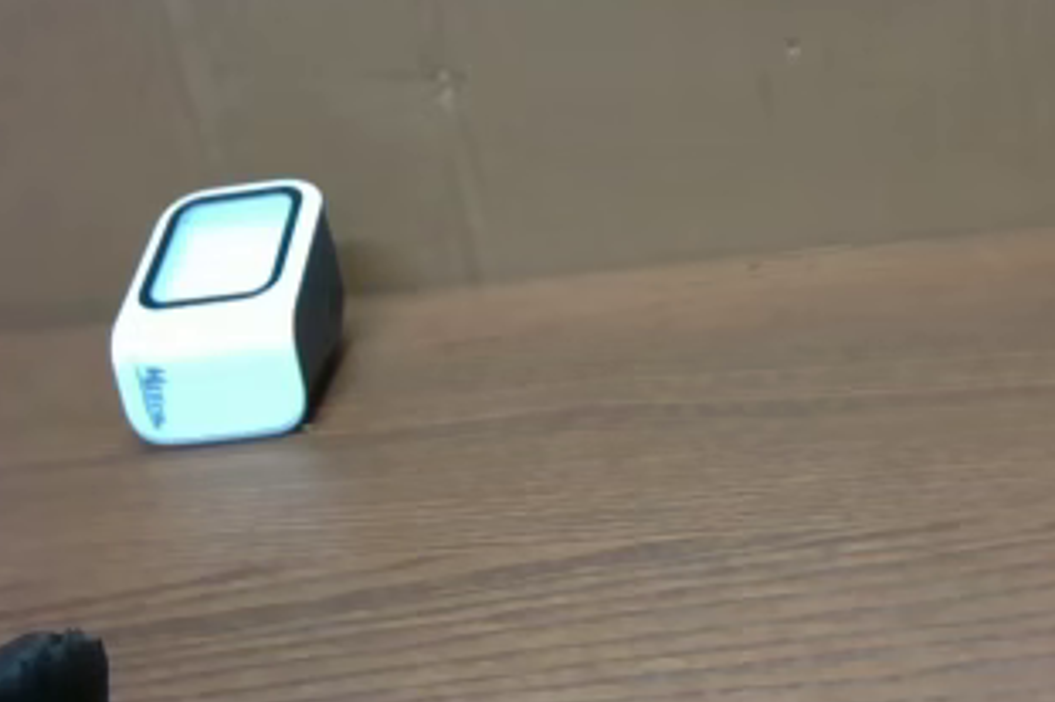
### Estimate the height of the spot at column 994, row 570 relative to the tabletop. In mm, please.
0 millimetres.

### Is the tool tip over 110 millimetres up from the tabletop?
Yes.

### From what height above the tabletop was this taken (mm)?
256 millimetres.

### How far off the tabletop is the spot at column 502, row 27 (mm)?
146 millimetres.

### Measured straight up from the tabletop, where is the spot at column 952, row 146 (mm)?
52 millimetres.

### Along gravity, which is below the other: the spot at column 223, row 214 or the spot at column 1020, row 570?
The spot at column 1020, row 570.

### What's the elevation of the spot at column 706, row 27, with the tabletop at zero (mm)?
132 millimetres.

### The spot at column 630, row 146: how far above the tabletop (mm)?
72 millimetres.

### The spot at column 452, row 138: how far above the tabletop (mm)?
89 millimetres.

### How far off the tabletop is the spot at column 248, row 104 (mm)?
123 millimetres.

